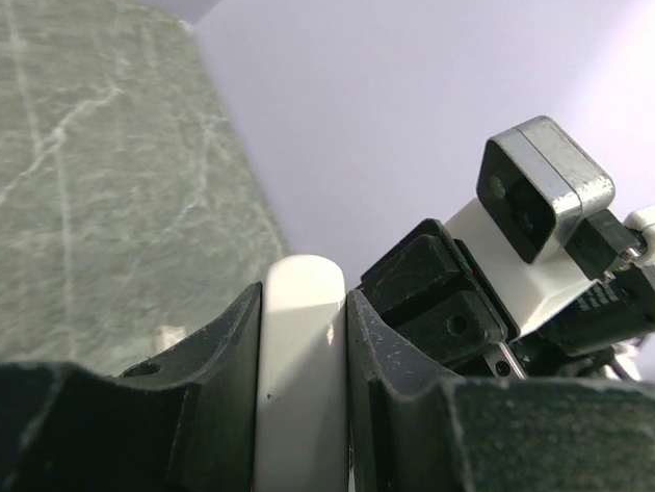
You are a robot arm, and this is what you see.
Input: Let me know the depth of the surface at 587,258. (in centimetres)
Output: 14.5
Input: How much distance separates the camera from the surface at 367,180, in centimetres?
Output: 75.3
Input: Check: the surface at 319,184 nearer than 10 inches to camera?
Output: nope
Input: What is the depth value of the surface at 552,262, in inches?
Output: 6.1
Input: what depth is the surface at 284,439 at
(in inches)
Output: 4.5
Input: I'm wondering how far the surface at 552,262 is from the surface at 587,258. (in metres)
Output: 0.013
